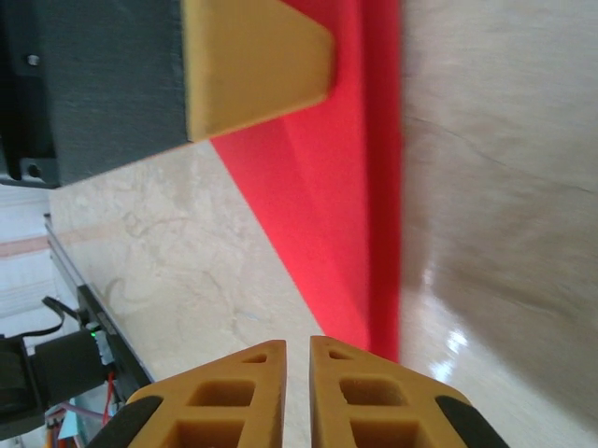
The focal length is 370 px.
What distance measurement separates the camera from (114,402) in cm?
41.7

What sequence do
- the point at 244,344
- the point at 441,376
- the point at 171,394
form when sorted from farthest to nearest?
1. the point at 244,344
2. the point at 441,376
3. the point at 171,394

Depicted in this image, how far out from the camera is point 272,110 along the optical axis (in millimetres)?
87

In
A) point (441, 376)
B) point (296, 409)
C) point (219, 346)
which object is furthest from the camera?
point (219, 346)

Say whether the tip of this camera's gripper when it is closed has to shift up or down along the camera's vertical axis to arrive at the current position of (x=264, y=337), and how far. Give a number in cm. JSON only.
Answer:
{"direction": "down", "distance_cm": 2.0}

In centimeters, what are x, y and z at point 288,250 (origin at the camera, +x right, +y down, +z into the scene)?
(-0.3, 1.1, 14.2)

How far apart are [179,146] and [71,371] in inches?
14.59

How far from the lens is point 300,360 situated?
155mm

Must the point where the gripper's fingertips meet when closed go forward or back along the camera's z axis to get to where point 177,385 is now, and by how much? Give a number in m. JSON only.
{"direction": "back", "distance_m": 0.026}

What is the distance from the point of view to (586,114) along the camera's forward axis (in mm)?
71

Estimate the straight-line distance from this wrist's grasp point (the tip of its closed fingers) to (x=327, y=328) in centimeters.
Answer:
4.3

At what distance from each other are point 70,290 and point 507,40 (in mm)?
599

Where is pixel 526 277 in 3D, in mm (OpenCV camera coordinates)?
(53, 13, 85)

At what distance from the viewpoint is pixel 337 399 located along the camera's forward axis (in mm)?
63

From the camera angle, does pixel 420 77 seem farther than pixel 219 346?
No

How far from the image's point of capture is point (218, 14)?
0.07 metres

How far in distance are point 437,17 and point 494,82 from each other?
22 millimetres

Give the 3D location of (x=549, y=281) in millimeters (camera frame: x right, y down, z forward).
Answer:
(56, 13, 81)

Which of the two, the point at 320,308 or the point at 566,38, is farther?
the point at 320,308

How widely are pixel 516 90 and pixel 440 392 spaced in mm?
64

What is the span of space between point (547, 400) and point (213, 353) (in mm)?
174

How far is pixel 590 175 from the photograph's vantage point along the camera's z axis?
0.238ft

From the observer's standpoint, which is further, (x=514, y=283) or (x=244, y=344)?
(x=244, y=344)

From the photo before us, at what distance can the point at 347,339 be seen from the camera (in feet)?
0.42

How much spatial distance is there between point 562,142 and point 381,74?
0.145 feet

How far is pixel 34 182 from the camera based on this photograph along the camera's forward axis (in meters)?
0.09

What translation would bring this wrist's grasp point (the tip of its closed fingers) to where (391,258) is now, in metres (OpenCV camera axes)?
(0.028, -0.023, 0.016)
